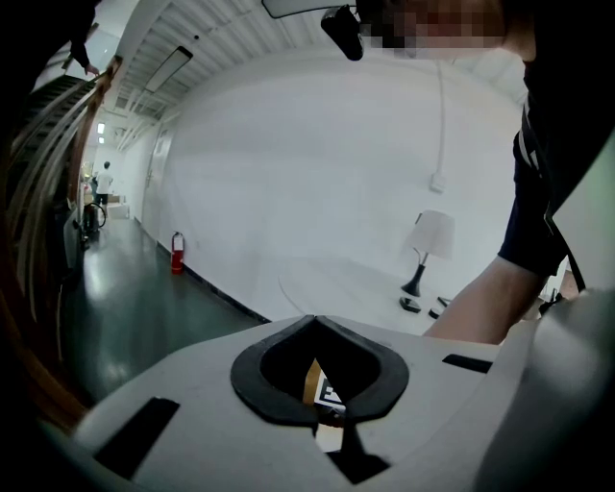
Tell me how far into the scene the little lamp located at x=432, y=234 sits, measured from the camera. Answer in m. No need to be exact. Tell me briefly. About 0.46 metres from the camera.
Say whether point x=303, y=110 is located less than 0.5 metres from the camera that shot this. nope
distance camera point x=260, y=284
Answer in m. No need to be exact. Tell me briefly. About 1.04 metres from the camera.
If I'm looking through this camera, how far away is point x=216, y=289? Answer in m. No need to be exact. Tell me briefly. That's 1.22 metres.
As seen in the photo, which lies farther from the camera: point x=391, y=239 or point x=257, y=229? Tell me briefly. Probably point x=257, y=229.
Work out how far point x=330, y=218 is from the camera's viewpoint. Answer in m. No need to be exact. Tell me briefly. Roughly 0.84 metres from the viewpoint.
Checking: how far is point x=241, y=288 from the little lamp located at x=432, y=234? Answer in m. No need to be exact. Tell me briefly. Straight line: 1.29 metres.
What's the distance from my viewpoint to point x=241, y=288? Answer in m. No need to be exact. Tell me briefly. 1.11 metres from the camera.
